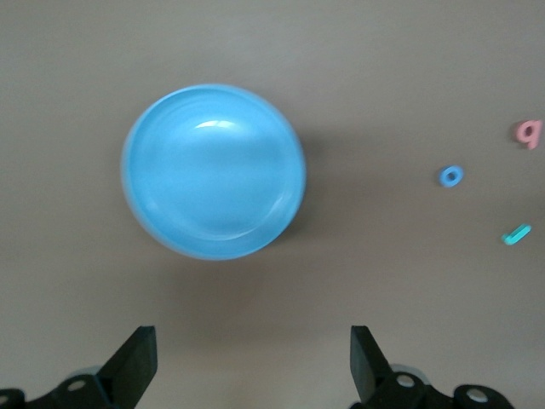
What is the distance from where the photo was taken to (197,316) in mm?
453

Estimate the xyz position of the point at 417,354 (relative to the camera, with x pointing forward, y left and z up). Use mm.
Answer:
(486, -212, -218)

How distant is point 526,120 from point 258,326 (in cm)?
42.3

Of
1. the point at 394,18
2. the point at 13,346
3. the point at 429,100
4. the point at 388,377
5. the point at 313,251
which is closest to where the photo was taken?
the point at 388,377

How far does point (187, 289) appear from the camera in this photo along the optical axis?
439mm

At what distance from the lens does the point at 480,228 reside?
424 millimetres

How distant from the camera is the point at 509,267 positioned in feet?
1.46

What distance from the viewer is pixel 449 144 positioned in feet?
1.27

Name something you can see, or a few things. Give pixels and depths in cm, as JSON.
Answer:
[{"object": "blue plate", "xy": [214, 170], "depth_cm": 38.3}]

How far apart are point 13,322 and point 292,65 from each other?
0.50 meters

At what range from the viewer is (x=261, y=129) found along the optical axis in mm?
368

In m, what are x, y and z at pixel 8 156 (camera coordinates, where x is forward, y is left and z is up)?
(0.376, 0.306, 0.060)

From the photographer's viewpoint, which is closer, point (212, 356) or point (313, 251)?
point (313, 251)

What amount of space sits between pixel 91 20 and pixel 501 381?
2.401 ft

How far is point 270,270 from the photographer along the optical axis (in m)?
0.43

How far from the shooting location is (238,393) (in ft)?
1.64

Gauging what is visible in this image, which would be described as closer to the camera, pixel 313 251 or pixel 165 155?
pixel 165 155

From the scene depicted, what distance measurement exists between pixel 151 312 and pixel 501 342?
50.9 cm
